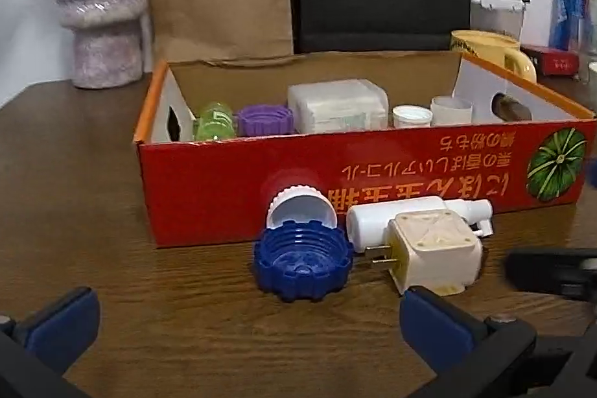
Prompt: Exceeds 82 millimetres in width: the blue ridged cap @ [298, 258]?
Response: nope

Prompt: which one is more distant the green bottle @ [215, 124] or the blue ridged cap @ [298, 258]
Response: the green bottle

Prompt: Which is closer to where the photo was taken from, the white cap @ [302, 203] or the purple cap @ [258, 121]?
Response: the white cap

